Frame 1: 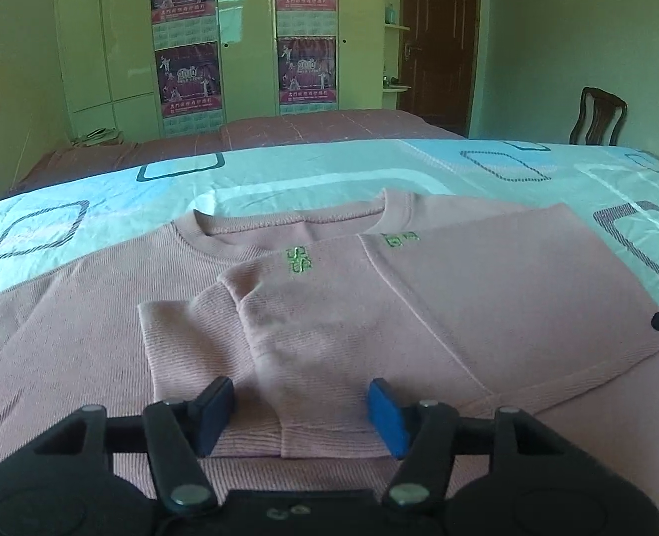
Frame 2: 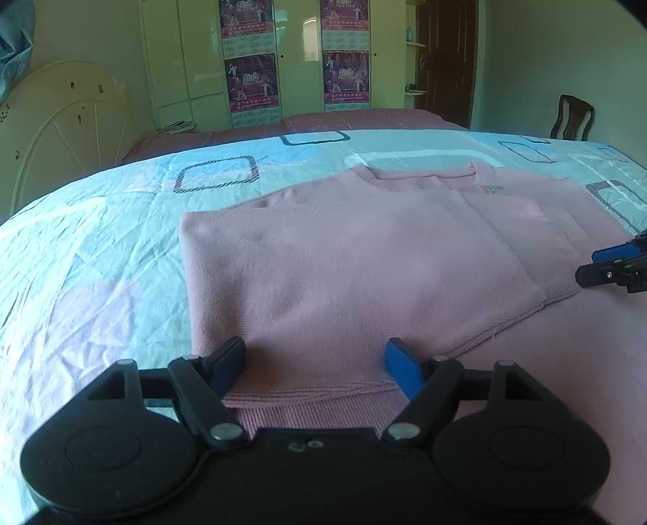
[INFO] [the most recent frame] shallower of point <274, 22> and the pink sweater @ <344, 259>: pink sweater @ <344, 259>
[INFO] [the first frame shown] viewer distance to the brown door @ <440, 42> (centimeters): 270.8
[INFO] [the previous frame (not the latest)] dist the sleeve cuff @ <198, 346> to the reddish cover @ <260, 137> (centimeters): 133.8
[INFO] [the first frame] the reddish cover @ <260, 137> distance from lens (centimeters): 137.0
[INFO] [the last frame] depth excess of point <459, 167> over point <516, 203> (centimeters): 9.7
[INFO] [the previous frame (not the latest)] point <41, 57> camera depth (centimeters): 128.7
